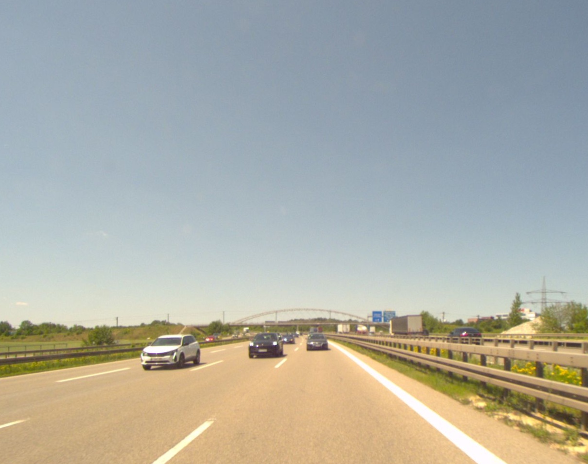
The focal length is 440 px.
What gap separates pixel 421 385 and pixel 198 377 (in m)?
8.92

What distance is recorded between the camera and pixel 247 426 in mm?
7383

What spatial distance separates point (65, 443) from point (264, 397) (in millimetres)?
5088

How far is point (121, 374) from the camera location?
1949 centimetres

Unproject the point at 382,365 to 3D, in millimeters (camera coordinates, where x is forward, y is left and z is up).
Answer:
(18619, -3967, -5846)

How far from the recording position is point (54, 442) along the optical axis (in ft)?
22.3

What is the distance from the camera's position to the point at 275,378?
15.2 meters

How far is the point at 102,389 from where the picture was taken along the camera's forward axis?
13.8 metres

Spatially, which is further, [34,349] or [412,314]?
[412,314]

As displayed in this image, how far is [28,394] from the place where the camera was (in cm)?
1337

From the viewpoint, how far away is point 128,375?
738 inches

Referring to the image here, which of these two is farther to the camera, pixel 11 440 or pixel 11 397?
pixel 11 397

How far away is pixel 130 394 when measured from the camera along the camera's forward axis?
12455mm

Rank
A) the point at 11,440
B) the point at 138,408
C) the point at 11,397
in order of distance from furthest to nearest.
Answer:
the point at 11,397
the point at 138,408
the point at 11,440

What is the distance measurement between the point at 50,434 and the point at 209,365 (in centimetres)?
1554

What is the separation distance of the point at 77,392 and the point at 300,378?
7123 millimetres

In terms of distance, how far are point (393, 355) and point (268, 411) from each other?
12.1 m

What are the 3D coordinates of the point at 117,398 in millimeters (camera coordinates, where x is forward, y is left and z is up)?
(11834, 4927, -4574)

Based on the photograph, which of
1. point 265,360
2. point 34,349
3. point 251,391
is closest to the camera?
point 251,391

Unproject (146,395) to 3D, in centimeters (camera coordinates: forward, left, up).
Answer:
(1201, 418, -458)

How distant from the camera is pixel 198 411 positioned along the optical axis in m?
9.12

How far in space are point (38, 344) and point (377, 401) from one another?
47.5m

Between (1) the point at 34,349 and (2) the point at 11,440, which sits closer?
(2) the point at 11,440
